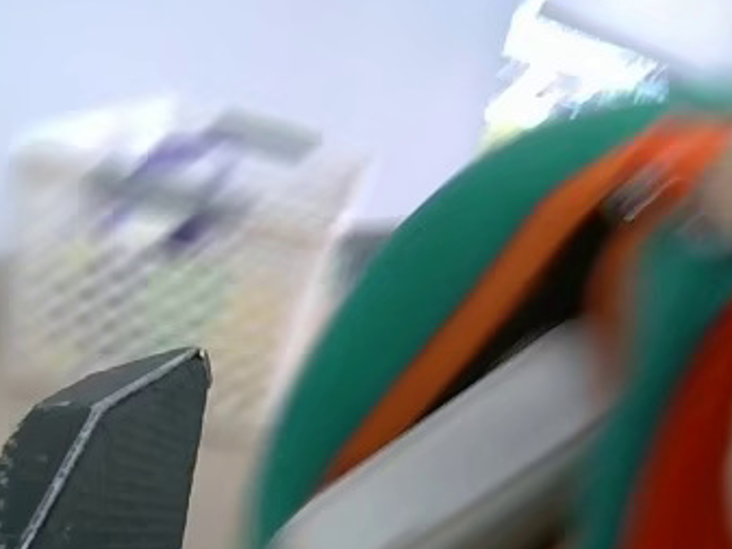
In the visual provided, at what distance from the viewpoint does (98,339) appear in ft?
1.716

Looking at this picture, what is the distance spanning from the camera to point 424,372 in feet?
0.533

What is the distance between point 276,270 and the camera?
49.4 centimetres

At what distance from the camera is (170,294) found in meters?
0.506

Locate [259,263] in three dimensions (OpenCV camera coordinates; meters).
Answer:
(-0.059, -0.006, 0.493)

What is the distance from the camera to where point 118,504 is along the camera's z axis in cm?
7.6

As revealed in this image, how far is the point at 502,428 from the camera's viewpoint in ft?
0.474

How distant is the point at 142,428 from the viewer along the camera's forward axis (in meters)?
0.084

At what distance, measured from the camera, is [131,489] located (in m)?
0.079

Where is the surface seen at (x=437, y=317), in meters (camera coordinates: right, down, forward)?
(0.014, 0.008, 0.163)

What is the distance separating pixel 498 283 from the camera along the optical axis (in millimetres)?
156
